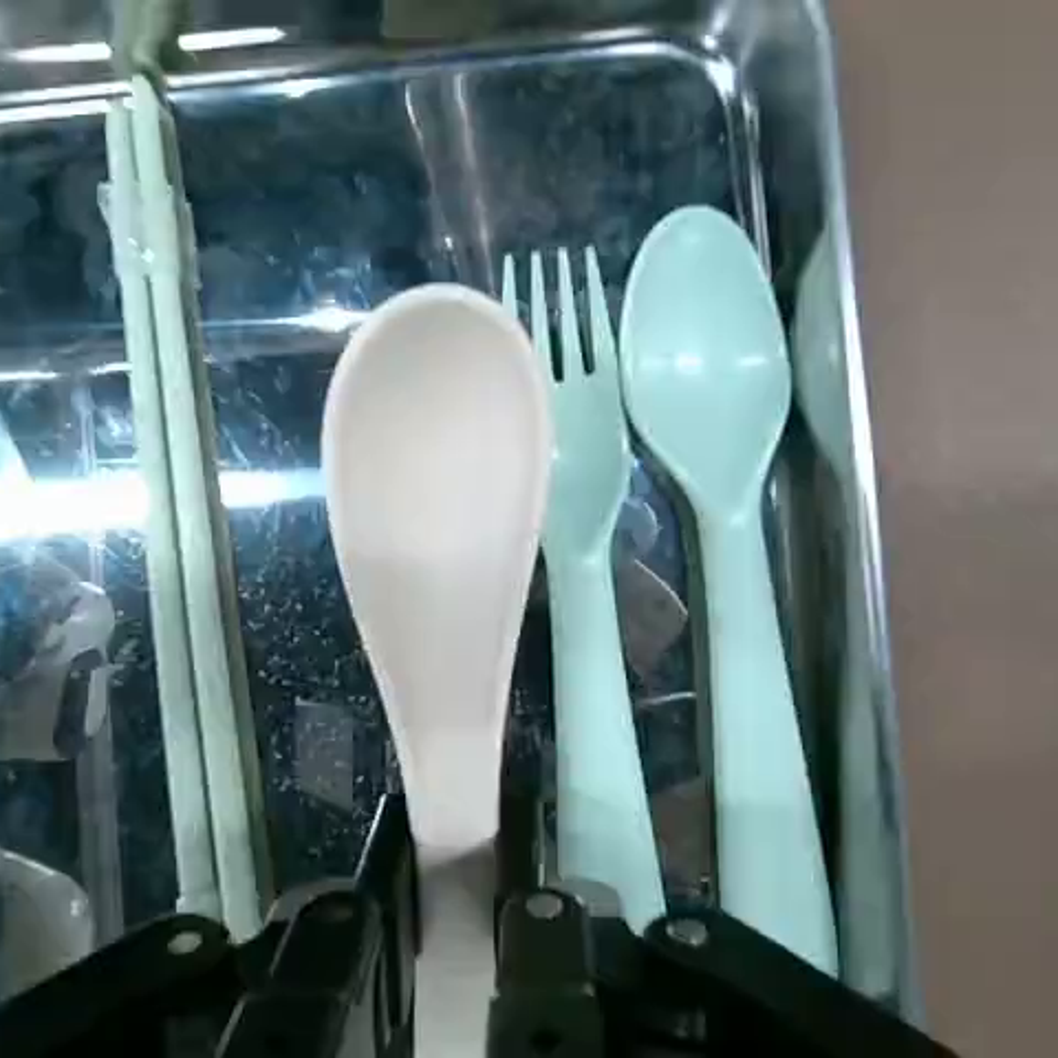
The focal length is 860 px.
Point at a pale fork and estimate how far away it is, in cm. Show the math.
Location: (578, 574)
Edge pixels: (562, 250), (611, 887)
Span in pixels = sqrt((611 - 562)**2 + (887 - 250)**2) = 639 px
True span ~ 12.6 cm
Depth = focal length * true span / span in pixels = 860 * 12.6 / 639 = 17.0 cm
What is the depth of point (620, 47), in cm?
17.6
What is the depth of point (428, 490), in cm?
13.9
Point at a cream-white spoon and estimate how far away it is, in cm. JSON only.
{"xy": [439, 532], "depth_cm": 14.0}
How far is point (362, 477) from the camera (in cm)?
13.8
